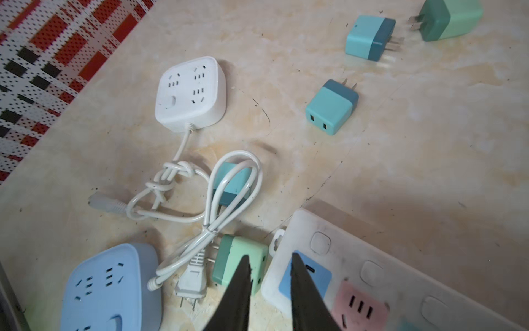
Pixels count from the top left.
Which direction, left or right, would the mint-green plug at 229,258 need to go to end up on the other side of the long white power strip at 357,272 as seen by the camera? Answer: right
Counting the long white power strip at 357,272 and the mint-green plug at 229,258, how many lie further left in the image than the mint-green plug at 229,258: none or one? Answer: none
